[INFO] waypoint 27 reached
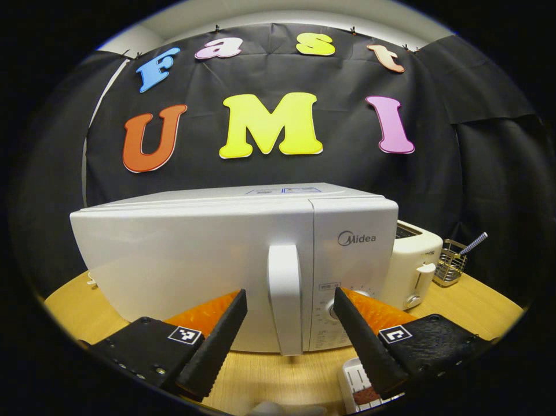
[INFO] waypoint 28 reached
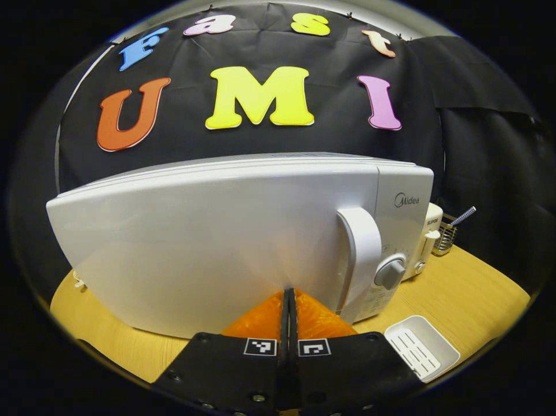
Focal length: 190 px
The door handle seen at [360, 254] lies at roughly 0.098 m from the camera.
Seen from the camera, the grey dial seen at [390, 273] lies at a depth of 0.140 m.
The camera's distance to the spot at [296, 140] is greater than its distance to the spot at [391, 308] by 0.334 m.
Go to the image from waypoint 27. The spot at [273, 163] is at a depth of 0.573 m.
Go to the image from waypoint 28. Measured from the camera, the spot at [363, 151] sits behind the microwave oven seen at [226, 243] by 0.481 m.
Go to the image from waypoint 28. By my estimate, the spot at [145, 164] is 0.442 m from the camera.
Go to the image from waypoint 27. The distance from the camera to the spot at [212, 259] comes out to 0.137 m.
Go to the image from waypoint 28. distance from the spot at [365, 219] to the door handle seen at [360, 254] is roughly 0.026 m
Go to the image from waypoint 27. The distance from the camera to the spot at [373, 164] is 0.572 m.
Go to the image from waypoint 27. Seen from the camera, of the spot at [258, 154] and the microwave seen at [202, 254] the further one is the spot at [258, 154].
